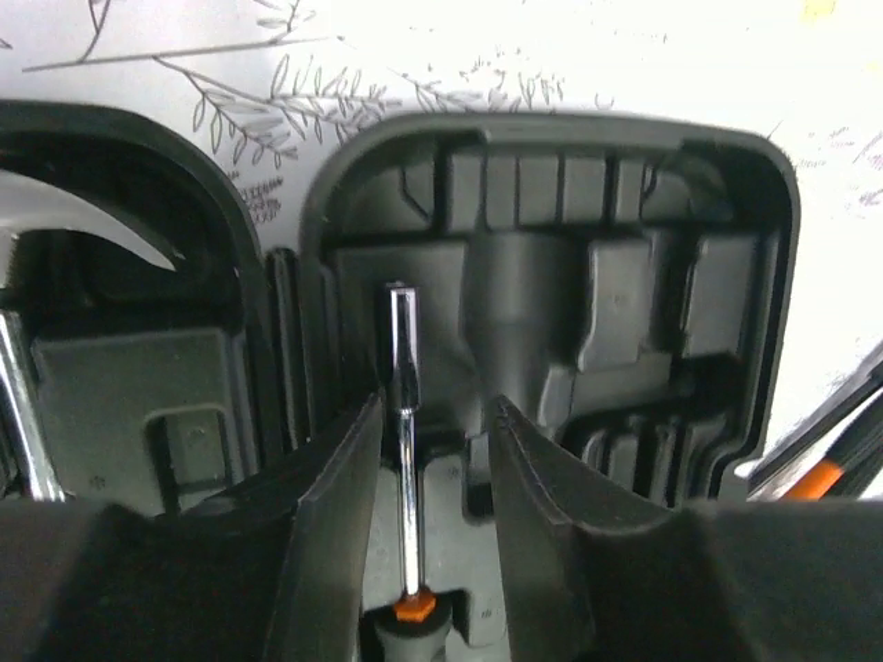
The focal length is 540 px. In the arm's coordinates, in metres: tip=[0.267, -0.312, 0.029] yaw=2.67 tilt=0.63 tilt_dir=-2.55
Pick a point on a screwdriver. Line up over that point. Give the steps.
Screwdriver: at (403, 414)
Going straight down, the gripper lands at: (431, 405)
Offset right in the picture ≈ -0.010 m
Offset up in the picture ≈ 0.002 m
Picture right, in the arm's axes = (cos(yaw), sin(yaw)) = (cos(2.67), sin(2.67)) = (-0.891, 0.454)
Picture up, in the arm's axes = (-sin(yaw), cos(yaw)) = (-0.454, -0.891)
Move = offset right * picture right + offset up * picture up = -0.010 * (-0.891, 0.454) + 0.002 * (-0.454, -0.891) = (0.008, -0.006) m
New position = tip + move = (0.267, -0.312) + (0.008, -0.006) = (0.275, -0.318) m
Length of the move = sqrt(0.008^2 + (-0.006)^2) = 0.010 m
Lined up to begin with (within 0.02 m)? 0.010 < 0.02, so yes
